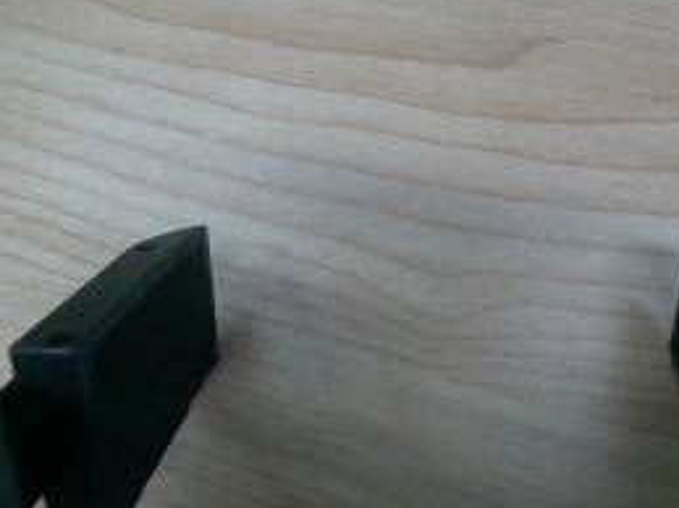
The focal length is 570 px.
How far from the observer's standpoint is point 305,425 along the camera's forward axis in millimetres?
98

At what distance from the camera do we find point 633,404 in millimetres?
95

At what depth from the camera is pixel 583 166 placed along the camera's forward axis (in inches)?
4.54

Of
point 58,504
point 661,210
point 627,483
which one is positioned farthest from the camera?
point 661,210

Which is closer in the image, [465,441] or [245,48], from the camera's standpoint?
[465,441]

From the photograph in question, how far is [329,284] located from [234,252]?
20mm

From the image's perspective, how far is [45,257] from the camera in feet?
0.381

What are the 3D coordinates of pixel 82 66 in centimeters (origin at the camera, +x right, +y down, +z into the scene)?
(-6.0, -4.4, 13.8)

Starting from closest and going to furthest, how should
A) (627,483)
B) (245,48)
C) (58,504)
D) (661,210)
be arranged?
(58,504) → (627,483) → (661,210) → (245,48)

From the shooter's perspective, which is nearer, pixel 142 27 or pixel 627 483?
pixel 627 483

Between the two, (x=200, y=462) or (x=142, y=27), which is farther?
(x=142, y=27)

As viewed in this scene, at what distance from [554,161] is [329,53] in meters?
0.058

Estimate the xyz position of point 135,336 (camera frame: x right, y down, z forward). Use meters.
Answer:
(-0.024, 0.010, 0.070)

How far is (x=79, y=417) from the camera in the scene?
0.207 ft

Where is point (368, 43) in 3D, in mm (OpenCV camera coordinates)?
(7, -51, 135)

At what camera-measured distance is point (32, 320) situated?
0.111 m

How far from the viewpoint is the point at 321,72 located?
13.2 centimetres

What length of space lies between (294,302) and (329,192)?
0.024 metres

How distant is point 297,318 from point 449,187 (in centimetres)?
4.1

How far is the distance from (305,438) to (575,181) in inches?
2.88

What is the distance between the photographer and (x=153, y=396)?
0.244ft

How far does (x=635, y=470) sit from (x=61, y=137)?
0.429 ft

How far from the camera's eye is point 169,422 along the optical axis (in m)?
0.078
